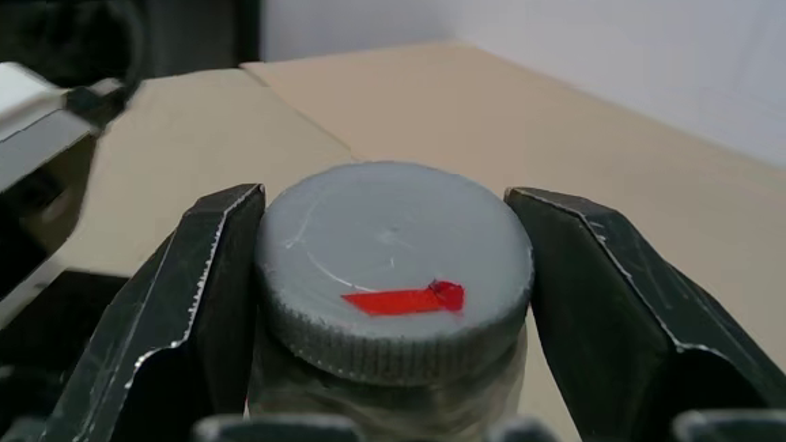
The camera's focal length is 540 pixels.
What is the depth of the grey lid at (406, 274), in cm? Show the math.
True size: about 4.1 cm
Endpoints: (259, 274), (532, 274)
Size in the image = 532 - 259 = 273 px
Depth = focal length * true size / size in the image = 540 * 4.1 / 273 = 8.1 cm
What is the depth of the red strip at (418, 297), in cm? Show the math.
True size: about 1.6 cm
Endpoints: (350, 303), (464, 294)
Size in the image = sqrt((464 - 350)^2 + (303 - 294)^2) = 114 px
Depth = focal length * true size / size in the image = 540 * 1.6 / 114 = 7.6 cm
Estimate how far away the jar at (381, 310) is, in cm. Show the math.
True size: about 3.8 cm
Endpoints: (261, 305), (524, 318)
Size in the image = sqrt((524 - 261)^2 + (318 - 305)^2) = 263 px
Depth = focal length * true size / size in the image = 540 * 3.8 / 263 = 7.8 cm
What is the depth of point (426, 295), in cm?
7.6
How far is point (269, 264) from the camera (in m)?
0.08
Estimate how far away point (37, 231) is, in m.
0.13
